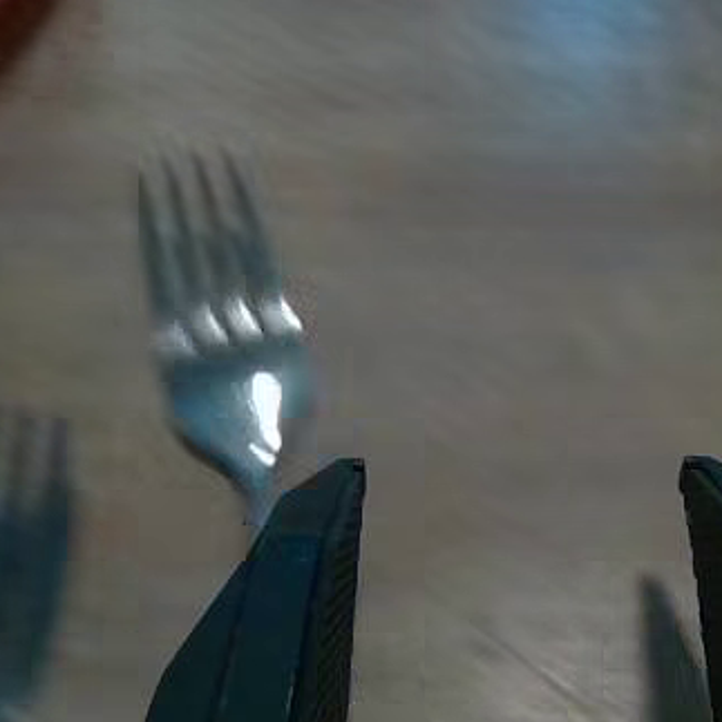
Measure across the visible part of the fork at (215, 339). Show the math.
Actual span ≈ 2.3 cm
Opposite edges: (155, 353), (299, 321)
Apparent span = √((299 - 155)² + (353 - 321)²) = 148 px
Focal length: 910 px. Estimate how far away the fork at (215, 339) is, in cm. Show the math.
Depth = focal length · actual span / apparent span = 910 · 2.3 / 148 = 14.1 cm
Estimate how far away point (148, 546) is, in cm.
12.4
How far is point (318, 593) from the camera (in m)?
0.078
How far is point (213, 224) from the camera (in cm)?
15.9
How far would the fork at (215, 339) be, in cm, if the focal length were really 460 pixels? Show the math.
Depth = focal length · actual span / apparent span = 460 · 2.3 / 148 = 7.1 cm
